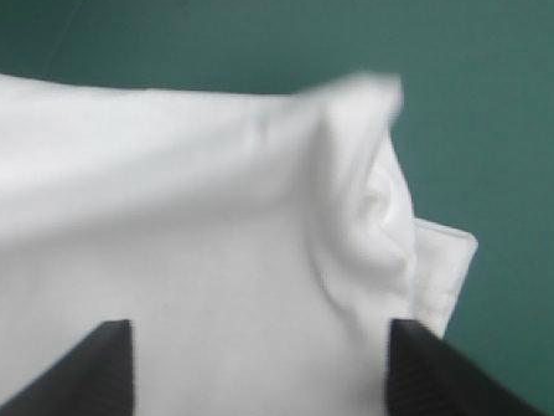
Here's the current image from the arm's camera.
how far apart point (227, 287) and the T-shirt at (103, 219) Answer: 39 millimetres
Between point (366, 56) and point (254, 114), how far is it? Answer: 36 millimetres
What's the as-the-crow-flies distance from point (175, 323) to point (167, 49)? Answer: 75 millimetres
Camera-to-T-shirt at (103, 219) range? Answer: 160 millimetres
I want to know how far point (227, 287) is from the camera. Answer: 170 millimetres
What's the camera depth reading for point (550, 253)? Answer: 176 millimetres
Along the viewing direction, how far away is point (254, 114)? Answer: 156 millimetres
